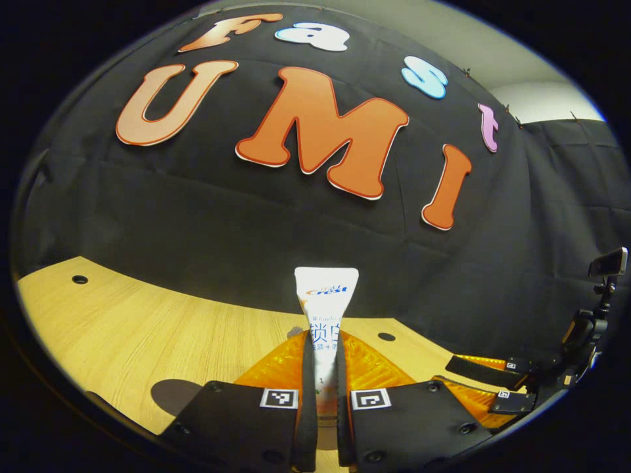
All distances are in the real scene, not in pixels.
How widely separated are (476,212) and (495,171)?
279 millimetres

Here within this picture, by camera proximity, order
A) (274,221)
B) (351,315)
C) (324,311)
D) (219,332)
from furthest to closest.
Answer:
(351,315) → (274,221) → (219,332) → (324,311)

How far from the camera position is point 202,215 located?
404 millimetres

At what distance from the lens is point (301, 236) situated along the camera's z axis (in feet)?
1.58

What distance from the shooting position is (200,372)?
0.22 m

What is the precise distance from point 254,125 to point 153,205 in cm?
29.7

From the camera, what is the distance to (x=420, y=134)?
488mm

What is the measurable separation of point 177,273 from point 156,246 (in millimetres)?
89

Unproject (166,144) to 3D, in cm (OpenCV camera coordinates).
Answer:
(-32.8, -22.9, 33.2)

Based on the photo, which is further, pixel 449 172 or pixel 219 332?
pixel 449 172

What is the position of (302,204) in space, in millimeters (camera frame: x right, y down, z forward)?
(-29, -81, 463)

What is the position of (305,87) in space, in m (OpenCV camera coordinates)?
(-0.030, -0.401, 0.377)

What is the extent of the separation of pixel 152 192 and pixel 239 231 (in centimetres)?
23.4

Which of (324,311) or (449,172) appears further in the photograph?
(449,172)

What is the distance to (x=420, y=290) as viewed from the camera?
0.64 metres

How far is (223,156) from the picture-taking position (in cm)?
38.2

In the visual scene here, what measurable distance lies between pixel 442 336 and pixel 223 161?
0.96 metres

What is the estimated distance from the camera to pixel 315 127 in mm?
414

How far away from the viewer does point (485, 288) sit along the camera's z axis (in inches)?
22.33

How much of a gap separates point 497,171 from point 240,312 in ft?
3.77

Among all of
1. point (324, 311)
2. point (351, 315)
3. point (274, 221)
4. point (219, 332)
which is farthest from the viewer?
point (351, 315)

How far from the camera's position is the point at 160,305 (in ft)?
1.16
